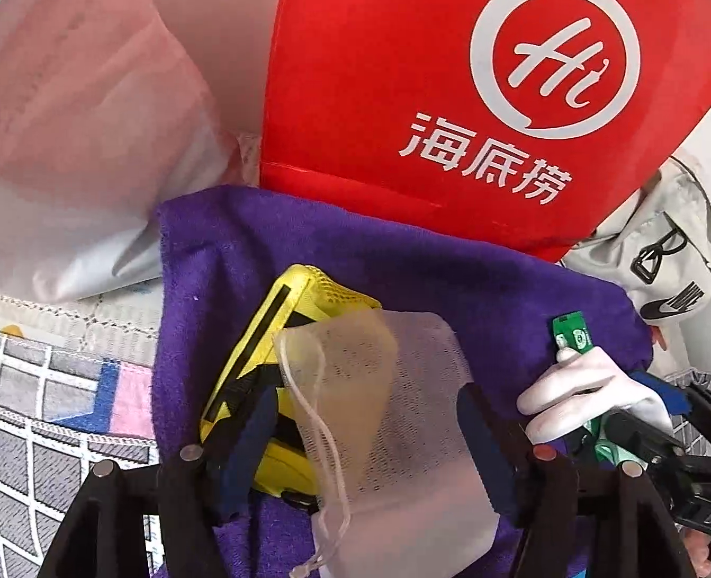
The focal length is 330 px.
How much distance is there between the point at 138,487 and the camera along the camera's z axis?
61 mm

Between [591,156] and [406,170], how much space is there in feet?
0.338

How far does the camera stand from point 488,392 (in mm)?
177

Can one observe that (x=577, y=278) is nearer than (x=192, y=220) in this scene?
No

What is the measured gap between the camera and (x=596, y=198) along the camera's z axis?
0.512ft

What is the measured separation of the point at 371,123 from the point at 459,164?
48mm

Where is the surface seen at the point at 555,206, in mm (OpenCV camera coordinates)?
(119, -51, 165)

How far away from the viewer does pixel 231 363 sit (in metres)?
0.133

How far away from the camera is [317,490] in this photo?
0.098m

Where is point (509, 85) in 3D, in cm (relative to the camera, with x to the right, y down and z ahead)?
(6.3, -8.6, 10.5)

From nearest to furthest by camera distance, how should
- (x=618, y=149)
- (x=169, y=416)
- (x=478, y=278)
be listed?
1. (x=169, y=416)
2. (x=618, y=149)
3. (x=478, y=278)

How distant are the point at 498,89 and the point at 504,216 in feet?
0.279

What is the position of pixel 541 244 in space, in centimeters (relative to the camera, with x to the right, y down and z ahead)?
(12.8, -3.2, 19.7)

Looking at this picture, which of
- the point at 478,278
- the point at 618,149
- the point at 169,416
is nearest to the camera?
the point at 169,416

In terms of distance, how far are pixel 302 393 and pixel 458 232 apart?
5.23 inches

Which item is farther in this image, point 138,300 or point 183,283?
point 138,300

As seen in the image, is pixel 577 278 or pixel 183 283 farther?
pixel 577 278

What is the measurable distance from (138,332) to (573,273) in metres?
0.293

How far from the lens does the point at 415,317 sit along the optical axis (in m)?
0.166

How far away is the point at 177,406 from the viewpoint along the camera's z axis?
0.340 ft

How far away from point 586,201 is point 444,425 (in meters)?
0.157

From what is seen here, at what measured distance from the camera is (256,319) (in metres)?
0.151

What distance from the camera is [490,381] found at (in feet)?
0.594
